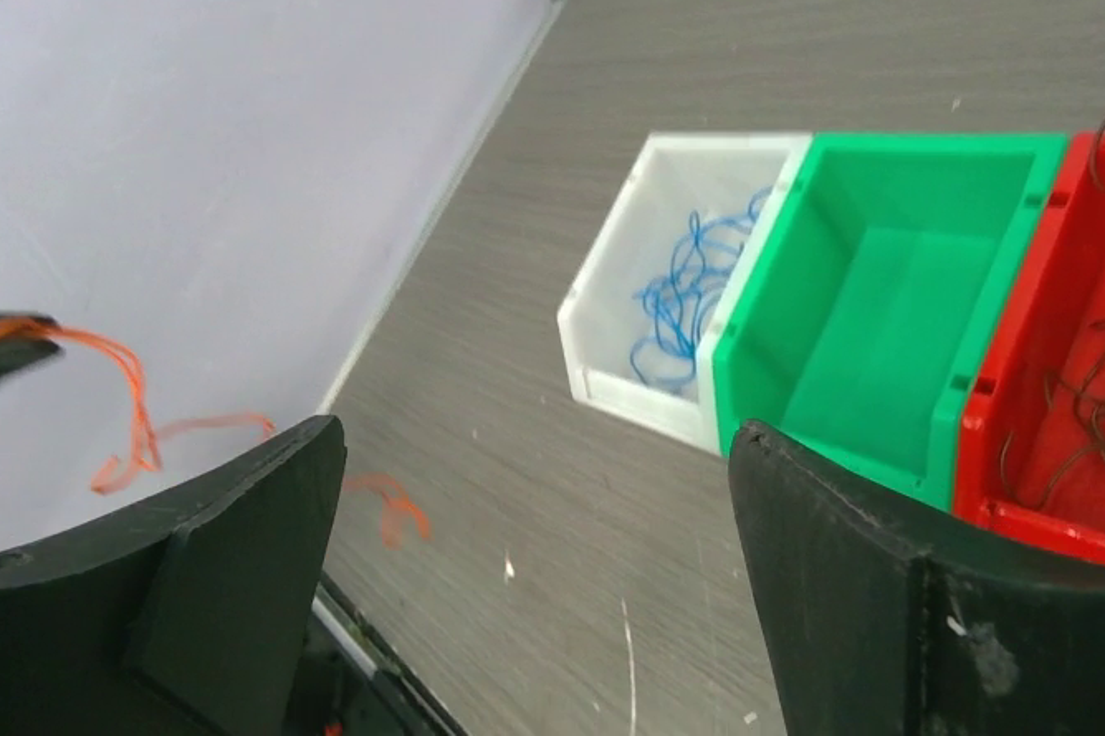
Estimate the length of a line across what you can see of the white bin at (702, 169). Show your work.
Physical span ≈ 18.5 cm
Opposite edges: (627, 418), (711, 135)
Span in the image = √((711 − 627)² + (418 − 135)²) = 295 px
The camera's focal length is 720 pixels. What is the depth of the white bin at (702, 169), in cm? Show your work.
Distance = focal length × physical span / span in the image = 720 × 18.5 / 295 = 45.2 cm
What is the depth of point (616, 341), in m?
0.48
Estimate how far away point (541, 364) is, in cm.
56.6
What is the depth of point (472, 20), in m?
0.84
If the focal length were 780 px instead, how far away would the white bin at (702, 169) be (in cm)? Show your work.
Distance = focal length × physical span / span in the image = 780 × 18.5 / 295 = 48.9 cm
